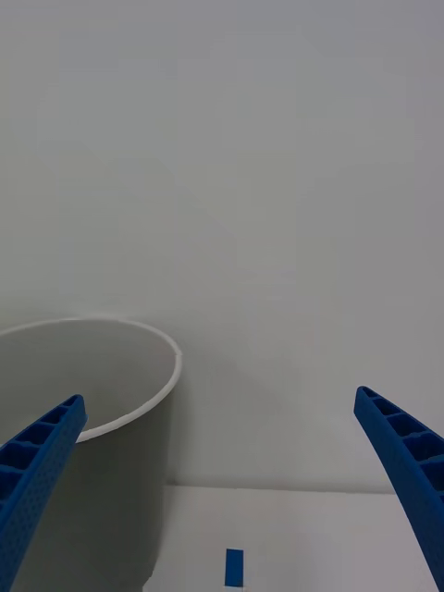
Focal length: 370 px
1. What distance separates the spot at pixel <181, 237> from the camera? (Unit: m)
Around 0.376 meters.
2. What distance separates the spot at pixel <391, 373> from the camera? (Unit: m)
Around 0.421 meters.
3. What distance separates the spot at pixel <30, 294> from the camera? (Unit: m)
Around 0.407 meters.
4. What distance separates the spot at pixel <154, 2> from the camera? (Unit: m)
Around 0.309 meters.
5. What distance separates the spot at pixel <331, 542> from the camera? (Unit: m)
Around 0.408 meters.
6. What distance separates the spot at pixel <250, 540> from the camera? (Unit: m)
Around 0.407 meters.
